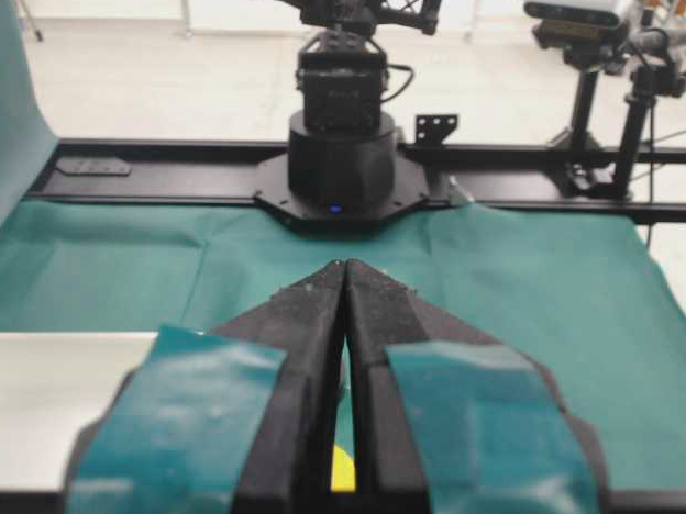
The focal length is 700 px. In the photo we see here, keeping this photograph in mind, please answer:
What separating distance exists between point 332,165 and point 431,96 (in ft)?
8.409

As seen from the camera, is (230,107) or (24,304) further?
(230,107)

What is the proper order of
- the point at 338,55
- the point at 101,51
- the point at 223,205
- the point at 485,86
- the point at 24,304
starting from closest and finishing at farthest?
1. the point at 24,304
2. the point at 338,55
3. the point at 223,205
4. the point at 485,86
5. the point at 101,51

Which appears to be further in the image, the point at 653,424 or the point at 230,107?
the point at 230,107

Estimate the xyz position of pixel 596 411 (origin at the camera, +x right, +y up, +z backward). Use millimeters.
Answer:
(191, -117, -531)

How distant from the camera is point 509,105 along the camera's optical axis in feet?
10.200

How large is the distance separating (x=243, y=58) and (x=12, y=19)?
2.933 m

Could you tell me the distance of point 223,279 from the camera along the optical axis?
0.672m

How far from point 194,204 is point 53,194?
17.2cm

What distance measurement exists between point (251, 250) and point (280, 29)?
365.0 centimetres

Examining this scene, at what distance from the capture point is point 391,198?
2.582ft

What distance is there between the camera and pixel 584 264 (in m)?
0.706

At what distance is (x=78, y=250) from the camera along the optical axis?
2.350 feet

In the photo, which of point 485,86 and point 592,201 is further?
point 485,86

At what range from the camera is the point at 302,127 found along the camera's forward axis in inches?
30.38

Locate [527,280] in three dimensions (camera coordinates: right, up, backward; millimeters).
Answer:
(178, -23, -679)

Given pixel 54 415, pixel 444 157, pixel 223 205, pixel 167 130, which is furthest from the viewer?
pixel 167 130

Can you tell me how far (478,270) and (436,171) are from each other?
0.242 m

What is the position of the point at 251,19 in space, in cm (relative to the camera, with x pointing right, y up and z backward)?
(-53.7, 139.3, -407.3)

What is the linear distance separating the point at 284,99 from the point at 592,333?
2.681 metres

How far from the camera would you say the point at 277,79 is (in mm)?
3358

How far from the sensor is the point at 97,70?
135.62 inches

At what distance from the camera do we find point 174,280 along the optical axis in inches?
26.50
